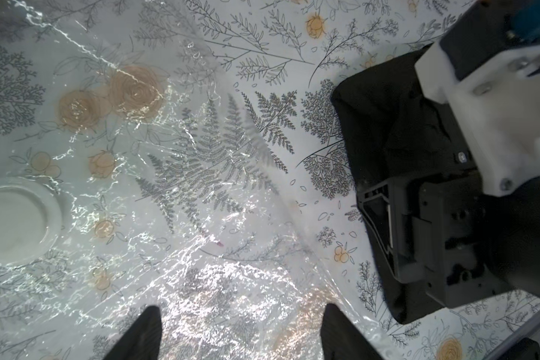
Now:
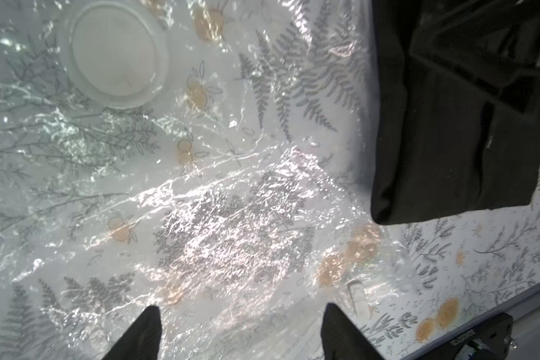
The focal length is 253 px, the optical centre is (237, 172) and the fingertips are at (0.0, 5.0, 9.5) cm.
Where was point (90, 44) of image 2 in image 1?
out of view
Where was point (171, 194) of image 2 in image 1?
[96, 319]
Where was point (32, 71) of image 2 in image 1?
out of view
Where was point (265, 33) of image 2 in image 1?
[156, 153]
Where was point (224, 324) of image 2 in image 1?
out of view
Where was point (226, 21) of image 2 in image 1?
[118, 156]
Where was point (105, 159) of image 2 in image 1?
[27, 305]
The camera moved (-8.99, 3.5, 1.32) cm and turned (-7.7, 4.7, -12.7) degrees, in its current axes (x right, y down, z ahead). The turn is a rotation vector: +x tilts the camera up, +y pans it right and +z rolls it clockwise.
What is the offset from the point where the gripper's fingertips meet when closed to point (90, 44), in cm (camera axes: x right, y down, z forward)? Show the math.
Match in image 1: out of view, so can't triangulate
Depth ≈ 14.1 cm
Right of the camera ≈ -8.2 cm
Down from the camera ≈ -6.7 cm
From the fingertips = (right, down, depth) - fingertips = (-8.2, -6.7, 14.1) - (0.0, 5.0, 9.5) = (-8.2, -11.7, 4.6) cm
Would the fingertips close on that exact spot? no
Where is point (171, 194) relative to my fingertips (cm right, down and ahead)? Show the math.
Match in image 1: (96, 319)
Lens distortion: small
Without the rotation = (96, 319) rotated by (7.7, -4.7, 12.7) degrees = (51, 248)
Parallax in x = 51 - 171 = -120 px
Pixels from centre = 51 - 237 = -186 px
Depth = (focal length * move right - pixels from centre * move ahead) / parallax = (253 * (-8.99) - (-186) * 1.32) / (-120) = (-2274.47 - (-245.52)) / (-120) = -2028.95 / (-120) = 16.9 cm
Right of the camera ≈ -4.4 cm
Down from the camera ≈ 1.3 cm
From the fingertips = (right, down, depth) - fingertips = (-4.4, 1.3, 16.9) - (0.0, 5.0, 9.5) = (-4.4, -3.7, 7.4) cm
Would the fingertips close on that exact spot? no
